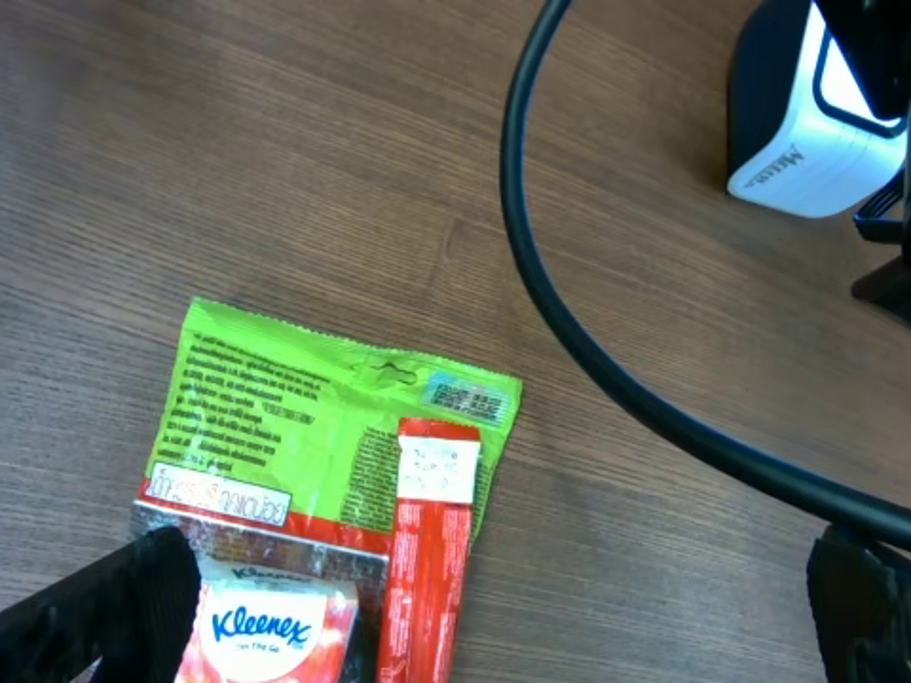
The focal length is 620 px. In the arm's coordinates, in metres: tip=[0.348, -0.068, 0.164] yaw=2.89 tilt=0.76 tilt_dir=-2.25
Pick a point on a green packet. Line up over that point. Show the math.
Green packet: at (274, 456)
Where the gripper would land: (353, 510)
Offset right in the image ≈ -0.031 m
Offset up in the image ≈ 0.019 m
Image right, in the arm's axes = (cos(yaw), sin(yaw)) = (cos(2.89), sin(2.89)) = (-0.969, 0.249)
Image up, in the arm's axes = (-sin(yaw), cos(yaw)) = (-0.249, -0.969)
Move = offset right × image right + offset up × image up = -0.031 × (-0.969, 0.249) + 0.019 × (-0.249, -0.969) = (0.025, -0.026) m
Goal = tip + move = (0.348, -0.068) + (0.025, -0.026) = (0.373, -0.094) m
Length of the move = √(0.025² + (-0.026)²) = 0.036 m
Lined up already (within 0.02 m)? 0.036 ≥ 0.02, so no
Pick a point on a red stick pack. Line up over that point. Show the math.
Red stick pack: at (439, 444)
Where the gripper would land: (353, 510)
Offset right in the image ≈ 0.031 m
Offset up in the image ≈ 0.025 m
Image right, in the arm's axes = (cos(yaw), sin(yaw)) = (cos(2.89), sin(2.89)) = (-0.969, 0.249)
Image up, in the arm's axes = (-sin(yaw), cos(yaw)) = (-0.249, -0.969)
Move = offset right × image right + offset up × image up = 0.031 × (-0.969, 0.249) + 0.025 × (-0.249, -0.969) = (-0.036, -0.017) m
Goal = tip + move = (0.348, -0.068) + (-0.036, -0.017) = (0.312, -0.085) m
Length of the move = √((-0.036)² + (-0.017)²) = 0.040 m
Lined up already (within 0.02 m)? 0.040 ≥ 0.02, so no
